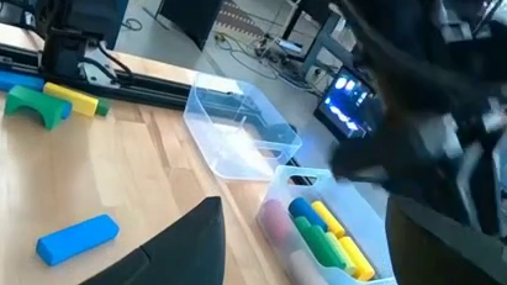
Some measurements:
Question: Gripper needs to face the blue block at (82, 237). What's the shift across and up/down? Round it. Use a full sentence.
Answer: Depth aside, aligning with the blue block at (82, 237) needs a move of 7 in to the left and 6 in down.

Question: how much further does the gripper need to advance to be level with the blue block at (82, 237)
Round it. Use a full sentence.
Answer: The blue block at (82, 237) lies ahead of the gripper tips, along the gripper axis, by 10 in.

